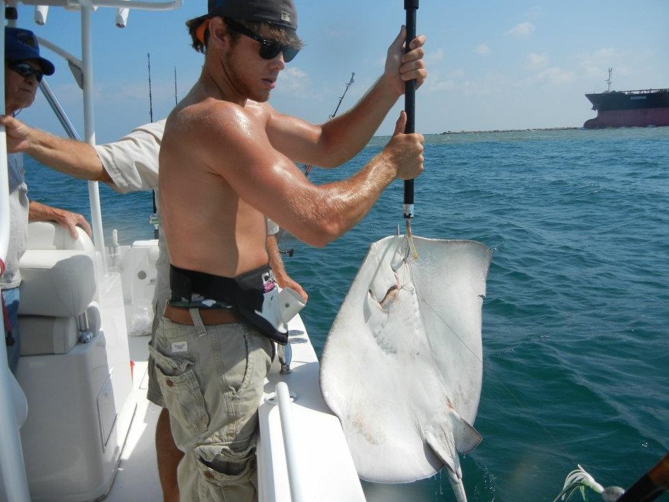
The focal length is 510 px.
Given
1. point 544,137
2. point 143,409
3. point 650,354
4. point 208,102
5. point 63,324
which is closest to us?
point 208,102

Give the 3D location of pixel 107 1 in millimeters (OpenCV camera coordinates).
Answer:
(-969, -1066, 2194)

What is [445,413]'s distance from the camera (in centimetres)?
193

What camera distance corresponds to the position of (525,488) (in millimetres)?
2919

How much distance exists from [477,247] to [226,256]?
106cm

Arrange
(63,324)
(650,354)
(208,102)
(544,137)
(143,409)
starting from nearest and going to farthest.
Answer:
(208,102)
(63,324)
(143,409)
(650,354)
(544,137)

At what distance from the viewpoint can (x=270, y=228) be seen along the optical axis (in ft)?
6.93

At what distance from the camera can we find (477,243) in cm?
206

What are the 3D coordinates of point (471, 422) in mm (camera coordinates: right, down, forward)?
(531, 663, 1990)

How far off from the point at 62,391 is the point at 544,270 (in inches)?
260

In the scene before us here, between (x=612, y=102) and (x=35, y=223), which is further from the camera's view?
(x=612, y=102)

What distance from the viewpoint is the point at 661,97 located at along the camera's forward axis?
6075 centimetres

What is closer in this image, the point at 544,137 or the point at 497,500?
the point at 497,500

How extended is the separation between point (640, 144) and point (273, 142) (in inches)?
1556

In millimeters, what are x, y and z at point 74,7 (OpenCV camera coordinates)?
(-1135, -1062, 2243)

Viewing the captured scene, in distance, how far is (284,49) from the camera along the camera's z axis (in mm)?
1496

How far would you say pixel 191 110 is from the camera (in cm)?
138

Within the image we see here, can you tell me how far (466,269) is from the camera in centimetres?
209

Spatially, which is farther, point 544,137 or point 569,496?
point 544,137

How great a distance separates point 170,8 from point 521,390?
356 centimetres

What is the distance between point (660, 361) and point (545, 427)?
160 centimetres

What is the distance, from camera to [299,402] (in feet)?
5.80

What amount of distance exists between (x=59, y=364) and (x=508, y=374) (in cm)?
351
